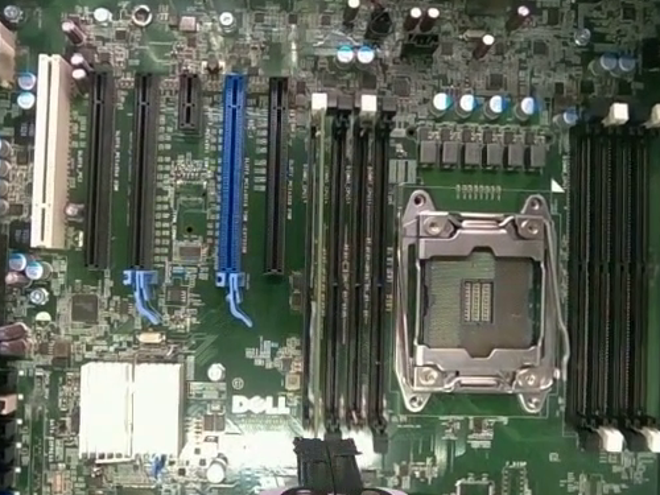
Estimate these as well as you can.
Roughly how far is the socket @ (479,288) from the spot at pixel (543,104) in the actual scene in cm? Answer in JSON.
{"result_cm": 10}

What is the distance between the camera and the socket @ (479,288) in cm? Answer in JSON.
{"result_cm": 25}

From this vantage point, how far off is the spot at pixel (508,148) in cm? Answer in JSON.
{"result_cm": 25}

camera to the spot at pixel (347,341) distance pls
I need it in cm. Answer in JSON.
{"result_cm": 24}

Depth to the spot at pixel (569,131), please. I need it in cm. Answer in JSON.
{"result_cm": 26}

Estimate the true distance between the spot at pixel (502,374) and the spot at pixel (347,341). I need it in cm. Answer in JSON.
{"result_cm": 7}

